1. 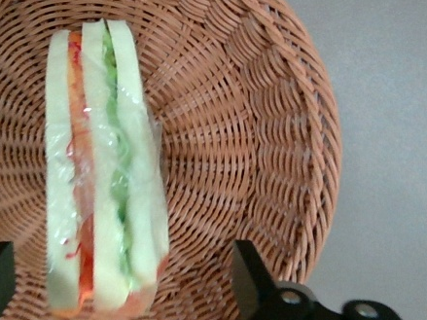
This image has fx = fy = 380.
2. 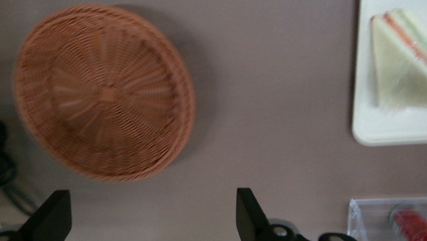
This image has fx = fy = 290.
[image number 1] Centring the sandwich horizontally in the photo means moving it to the right.
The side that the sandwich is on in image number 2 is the right.
